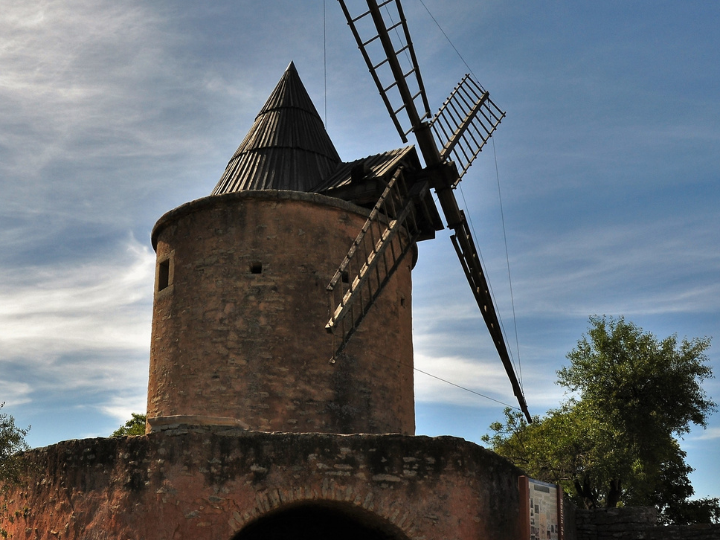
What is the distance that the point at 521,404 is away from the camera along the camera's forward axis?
2033 cm

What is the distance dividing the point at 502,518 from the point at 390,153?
8.12 meters

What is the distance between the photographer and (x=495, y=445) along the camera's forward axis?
1129 inches

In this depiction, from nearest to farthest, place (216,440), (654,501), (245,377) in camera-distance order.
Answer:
(216,440) → (245,377) → (654,501)

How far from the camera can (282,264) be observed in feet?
47.0

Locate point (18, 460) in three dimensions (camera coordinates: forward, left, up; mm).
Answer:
(11638, 5007, -2790)

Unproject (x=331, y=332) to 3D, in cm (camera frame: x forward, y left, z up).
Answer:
(1390, 50, -110)

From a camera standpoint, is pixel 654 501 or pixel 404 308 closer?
pixel 404 308

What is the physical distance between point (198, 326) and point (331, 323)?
2.91 m

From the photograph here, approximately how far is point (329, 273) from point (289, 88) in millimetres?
5850

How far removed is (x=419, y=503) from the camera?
10.4 metres

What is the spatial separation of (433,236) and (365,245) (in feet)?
9.33

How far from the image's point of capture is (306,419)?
1364 centimetres

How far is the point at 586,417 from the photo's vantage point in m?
20.8

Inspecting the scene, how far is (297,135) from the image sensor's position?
1729cm

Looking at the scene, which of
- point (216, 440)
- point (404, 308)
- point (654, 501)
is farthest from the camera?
point (654, 501)

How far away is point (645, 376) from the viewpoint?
20.7 meters

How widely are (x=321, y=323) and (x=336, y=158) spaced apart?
4.92m

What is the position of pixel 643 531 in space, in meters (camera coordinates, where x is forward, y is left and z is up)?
(14.25, -5.03, -4.64)

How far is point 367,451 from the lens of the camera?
34.2ft

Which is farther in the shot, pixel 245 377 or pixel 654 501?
pixel 654 501

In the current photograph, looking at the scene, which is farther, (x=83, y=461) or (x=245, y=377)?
(x=245, y=377)

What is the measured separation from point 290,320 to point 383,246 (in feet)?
7.02
